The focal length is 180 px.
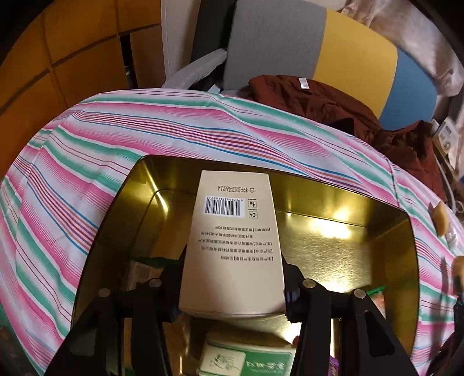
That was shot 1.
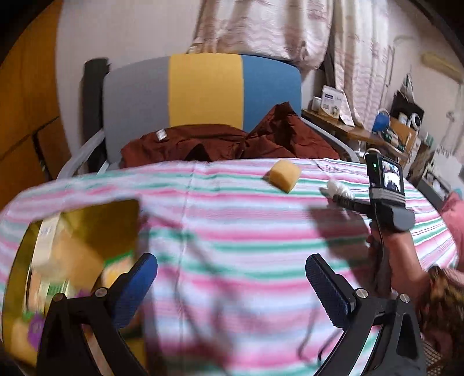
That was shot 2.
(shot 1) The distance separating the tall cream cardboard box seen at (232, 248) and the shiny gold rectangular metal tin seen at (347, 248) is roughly 13.8 cm.
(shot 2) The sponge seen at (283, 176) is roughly 6.2 cm across.
